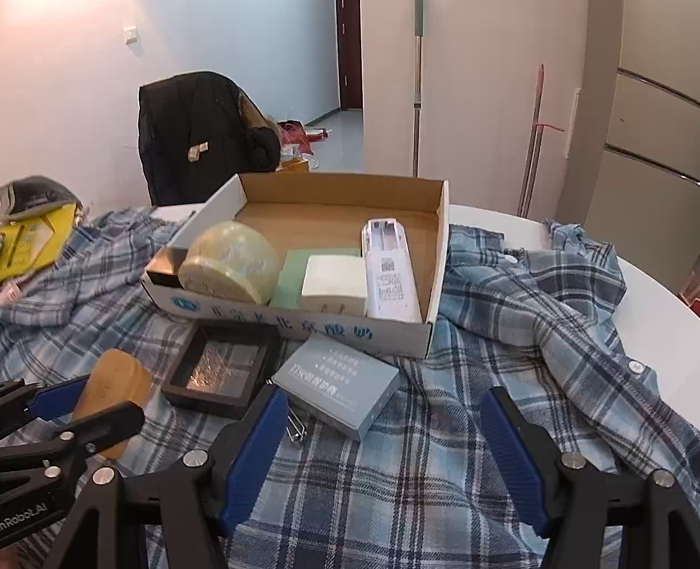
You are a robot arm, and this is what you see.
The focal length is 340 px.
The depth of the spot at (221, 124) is 48.4 in.
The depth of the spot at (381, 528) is 5.6 in.
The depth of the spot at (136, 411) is 5.7 in.
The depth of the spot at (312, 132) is 119.0 in.
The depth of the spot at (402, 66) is 49.4 in.
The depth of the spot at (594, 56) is 30.7 in.
